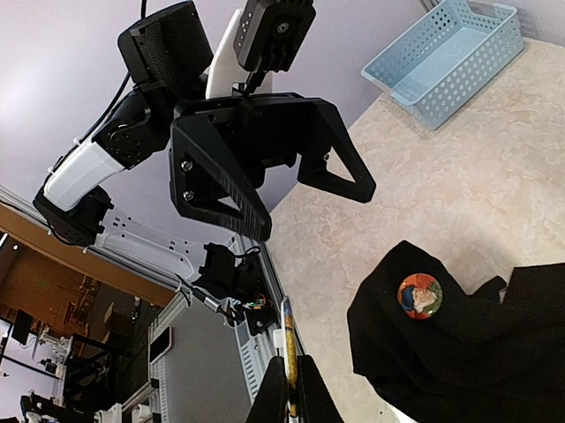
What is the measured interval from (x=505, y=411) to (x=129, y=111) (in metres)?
0.48

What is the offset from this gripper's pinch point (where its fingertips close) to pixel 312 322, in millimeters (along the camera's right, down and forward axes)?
(45, 130, 378)

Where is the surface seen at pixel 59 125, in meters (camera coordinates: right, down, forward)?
(-0.478, -0.183, 0.495)

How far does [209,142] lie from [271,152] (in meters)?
0.07

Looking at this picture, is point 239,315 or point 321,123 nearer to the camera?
point 321,123

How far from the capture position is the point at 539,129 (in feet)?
1.03

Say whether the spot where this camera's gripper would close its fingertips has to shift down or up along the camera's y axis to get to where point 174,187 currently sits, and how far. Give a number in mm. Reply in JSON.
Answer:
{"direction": "up", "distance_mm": 68}

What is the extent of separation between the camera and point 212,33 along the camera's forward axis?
50.4cm

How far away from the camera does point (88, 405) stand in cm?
232.6

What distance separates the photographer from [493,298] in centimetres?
26.9

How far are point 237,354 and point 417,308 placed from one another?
1.399 ft

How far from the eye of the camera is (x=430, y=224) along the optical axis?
401mm

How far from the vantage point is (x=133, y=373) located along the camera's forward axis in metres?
2.56

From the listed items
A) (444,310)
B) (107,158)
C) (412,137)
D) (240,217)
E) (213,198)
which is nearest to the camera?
(240,217)

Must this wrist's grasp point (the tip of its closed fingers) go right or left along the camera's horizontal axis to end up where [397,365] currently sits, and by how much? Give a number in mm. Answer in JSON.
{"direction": "right", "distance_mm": 107}

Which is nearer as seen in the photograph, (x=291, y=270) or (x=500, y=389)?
(x=500, y=389)

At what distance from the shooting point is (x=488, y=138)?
1.248 feet

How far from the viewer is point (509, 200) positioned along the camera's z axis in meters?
0.32

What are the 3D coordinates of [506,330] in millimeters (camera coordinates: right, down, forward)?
(220, 118, 227)

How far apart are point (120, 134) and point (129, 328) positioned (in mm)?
3780

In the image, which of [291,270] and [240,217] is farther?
[291,270]

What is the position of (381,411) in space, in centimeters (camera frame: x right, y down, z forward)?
(12.3, 25.5, 31.2)

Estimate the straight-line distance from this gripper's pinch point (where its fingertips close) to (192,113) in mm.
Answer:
149

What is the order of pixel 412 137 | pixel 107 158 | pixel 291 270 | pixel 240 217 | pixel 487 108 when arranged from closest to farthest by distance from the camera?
pixel 240 217 < pixel 107 158 < pixel 487 108 < pixel 412 137 < pixel 291 270

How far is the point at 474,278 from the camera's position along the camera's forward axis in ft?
1.04

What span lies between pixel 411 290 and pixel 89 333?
486.1 centimetres

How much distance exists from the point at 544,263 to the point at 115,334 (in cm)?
392.7
